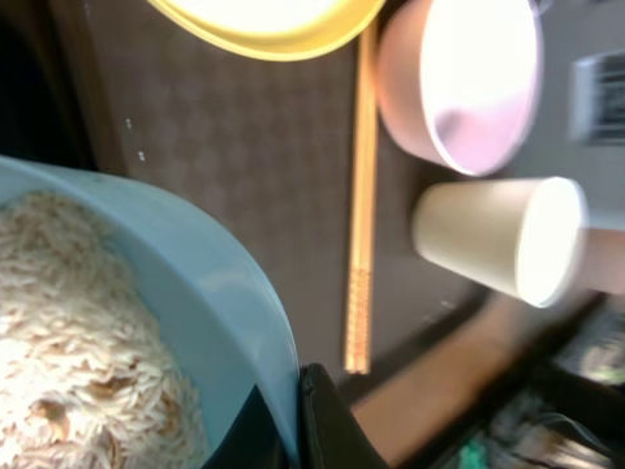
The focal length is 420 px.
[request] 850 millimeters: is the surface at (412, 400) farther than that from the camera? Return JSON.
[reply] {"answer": false}
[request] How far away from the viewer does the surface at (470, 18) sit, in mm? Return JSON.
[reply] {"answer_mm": 275}
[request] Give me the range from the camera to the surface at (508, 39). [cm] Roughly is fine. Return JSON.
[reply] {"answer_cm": 28}
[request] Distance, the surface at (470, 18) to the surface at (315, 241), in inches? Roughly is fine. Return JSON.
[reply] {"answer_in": 7}
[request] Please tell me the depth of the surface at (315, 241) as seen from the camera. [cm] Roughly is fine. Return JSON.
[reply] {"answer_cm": 26}
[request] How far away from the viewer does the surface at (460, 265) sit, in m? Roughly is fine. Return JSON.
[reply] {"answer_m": 0.28}
